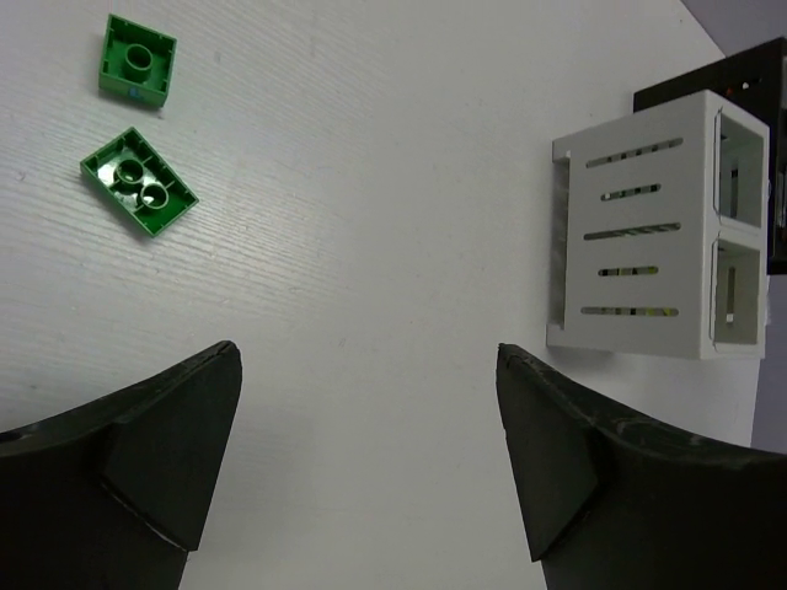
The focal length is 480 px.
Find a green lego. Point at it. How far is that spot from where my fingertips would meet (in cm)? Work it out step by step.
Where the fingertips would meet: pixel (366, 354), depth ≈ 14.9 cm
Green lego: pixel (127, 169), depth ≈ 24.6 cm
Ahead = object depth - fingertip depth = 24.6 - 14.9 = 9.7 cm
Right of the fingertips ≈ -12.7 cm
Down from the fingertips ≈ -8.4 cm
Straight-line distance = √(ahead² + right² + down²) = √(9.7² + (-12.7)² + (-8.4)²) = 18.1 cm
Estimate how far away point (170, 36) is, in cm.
27.0
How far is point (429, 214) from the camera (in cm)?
36.6
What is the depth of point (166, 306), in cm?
26.9
